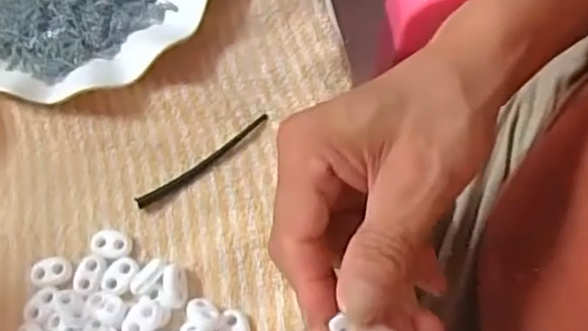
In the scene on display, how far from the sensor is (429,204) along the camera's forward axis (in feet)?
0.807

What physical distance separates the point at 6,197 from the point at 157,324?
12.3 cm

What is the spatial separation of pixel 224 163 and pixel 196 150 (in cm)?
1.9

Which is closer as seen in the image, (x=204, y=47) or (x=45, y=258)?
(x=45, y=258)

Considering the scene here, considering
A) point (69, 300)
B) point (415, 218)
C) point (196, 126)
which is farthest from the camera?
point (196, 126)

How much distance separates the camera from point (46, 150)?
36.7 centimetres

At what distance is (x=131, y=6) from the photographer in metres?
0.391

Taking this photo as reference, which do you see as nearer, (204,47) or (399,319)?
(399,319)

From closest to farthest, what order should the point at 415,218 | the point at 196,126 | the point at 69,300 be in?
1. the point at 415,218
2. the point at 69,300
3. the point at 196,126

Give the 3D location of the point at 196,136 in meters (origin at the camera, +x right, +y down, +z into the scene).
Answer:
(-0.056, -0.016, 0.361)

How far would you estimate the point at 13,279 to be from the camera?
333 millimetres

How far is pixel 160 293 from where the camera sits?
1.046ft

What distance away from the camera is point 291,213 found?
0.262 meters

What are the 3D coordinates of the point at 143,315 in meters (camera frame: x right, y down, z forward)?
(-0.074, 0.074, 0.310)

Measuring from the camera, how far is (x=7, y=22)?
38.3 cm

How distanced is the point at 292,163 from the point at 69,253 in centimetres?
15.1

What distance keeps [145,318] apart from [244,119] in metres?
0.121

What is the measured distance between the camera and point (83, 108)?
0.369m

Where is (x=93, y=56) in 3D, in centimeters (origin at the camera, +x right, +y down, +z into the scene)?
(-12.1, -6.6, 37.4)

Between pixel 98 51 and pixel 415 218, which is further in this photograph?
pixel 98 51

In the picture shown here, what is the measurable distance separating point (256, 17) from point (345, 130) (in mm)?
164

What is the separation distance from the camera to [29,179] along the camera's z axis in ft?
1.177

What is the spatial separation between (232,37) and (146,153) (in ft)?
0.296
